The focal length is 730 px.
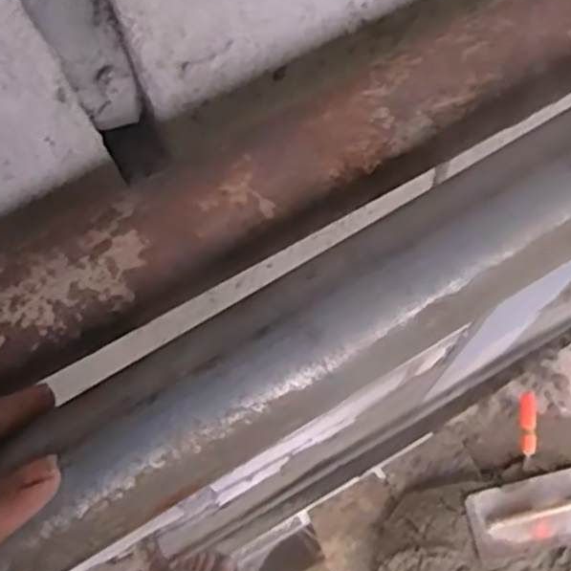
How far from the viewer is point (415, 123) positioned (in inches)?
10.79

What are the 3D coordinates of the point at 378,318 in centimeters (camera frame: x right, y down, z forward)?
(3.0, 1.0, 23.1)

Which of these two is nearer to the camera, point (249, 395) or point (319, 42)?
point (249, 395)

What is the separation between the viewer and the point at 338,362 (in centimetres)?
23.2

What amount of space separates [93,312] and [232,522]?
5.240 ft

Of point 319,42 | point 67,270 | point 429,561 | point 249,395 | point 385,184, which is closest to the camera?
point 249,395

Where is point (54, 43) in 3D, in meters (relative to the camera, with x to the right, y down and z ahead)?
(-0.083, -0.087, 0.269)

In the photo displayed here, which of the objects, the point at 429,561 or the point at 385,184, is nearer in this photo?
the point at 385,184

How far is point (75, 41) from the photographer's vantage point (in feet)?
0.890

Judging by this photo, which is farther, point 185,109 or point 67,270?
point 185,109

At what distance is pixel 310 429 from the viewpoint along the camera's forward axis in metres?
1.352

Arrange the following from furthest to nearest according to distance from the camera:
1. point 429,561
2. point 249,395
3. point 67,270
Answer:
point 429,561 > point 67,270 > point 249,395

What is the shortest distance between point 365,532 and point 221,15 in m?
1.500

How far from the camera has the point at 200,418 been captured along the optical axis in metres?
0.223

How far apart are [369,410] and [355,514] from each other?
0.324 m

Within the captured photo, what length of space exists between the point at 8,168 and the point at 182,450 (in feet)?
0.396

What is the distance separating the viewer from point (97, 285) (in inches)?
9.97

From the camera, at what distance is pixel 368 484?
167.3 cm

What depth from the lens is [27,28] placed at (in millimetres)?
222

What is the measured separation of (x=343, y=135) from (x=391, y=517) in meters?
1.465

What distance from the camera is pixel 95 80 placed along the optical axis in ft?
0.926

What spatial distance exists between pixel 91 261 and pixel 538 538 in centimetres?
155.1

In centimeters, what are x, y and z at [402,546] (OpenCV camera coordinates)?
(25.5, 57.1, 157.0)
